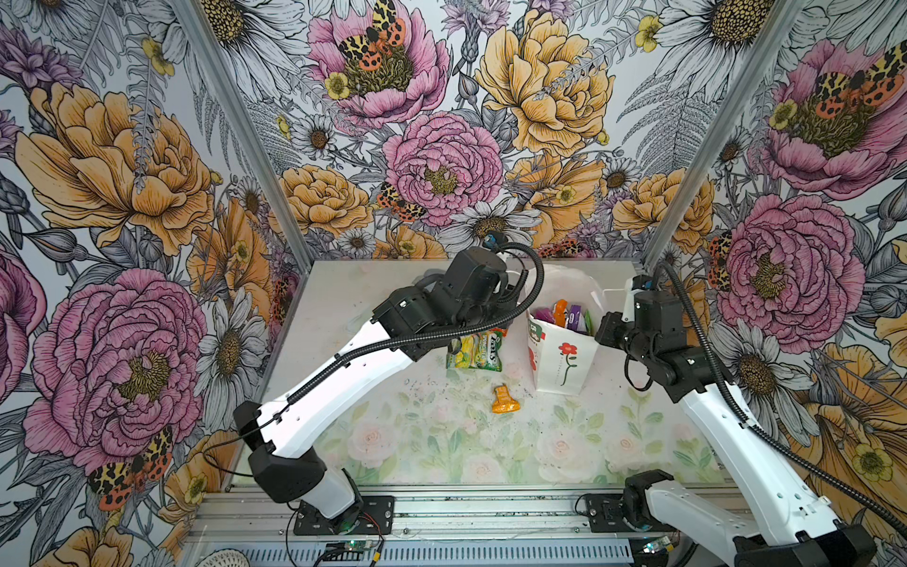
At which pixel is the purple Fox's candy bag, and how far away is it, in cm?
(573, 315), 85.7 cm
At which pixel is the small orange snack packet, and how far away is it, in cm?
(504, 403), 90.0 cm
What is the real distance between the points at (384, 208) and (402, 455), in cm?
69.8
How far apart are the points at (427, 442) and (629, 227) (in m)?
0.914
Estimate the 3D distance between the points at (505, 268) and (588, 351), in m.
0.397
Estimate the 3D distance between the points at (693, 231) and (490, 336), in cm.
67.4
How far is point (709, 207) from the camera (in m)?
0.984
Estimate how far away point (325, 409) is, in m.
0.409
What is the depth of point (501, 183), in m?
1.041
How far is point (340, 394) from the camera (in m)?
0.409
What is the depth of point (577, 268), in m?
0.855
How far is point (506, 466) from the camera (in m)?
0.821
